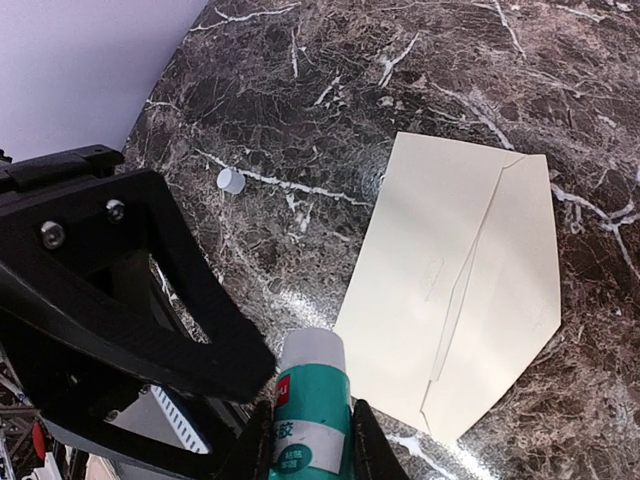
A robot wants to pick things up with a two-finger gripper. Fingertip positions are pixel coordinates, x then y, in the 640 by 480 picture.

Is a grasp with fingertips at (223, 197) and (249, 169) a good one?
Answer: Yes

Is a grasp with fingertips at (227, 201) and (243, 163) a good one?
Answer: Yes

